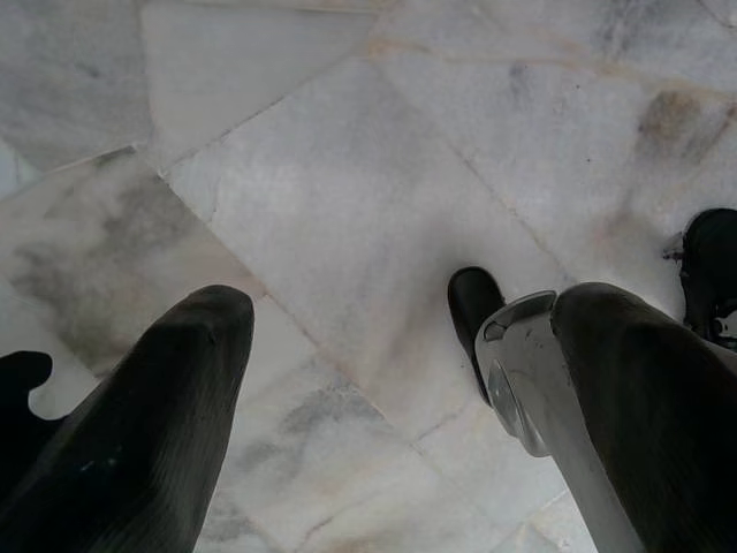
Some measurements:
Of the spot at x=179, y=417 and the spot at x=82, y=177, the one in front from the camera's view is the spot at x=179, y=417.
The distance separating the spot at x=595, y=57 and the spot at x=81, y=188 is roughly 71.6 centimeters.
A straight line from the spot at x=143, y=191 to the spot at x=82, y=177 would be 9.8 centimeters long.
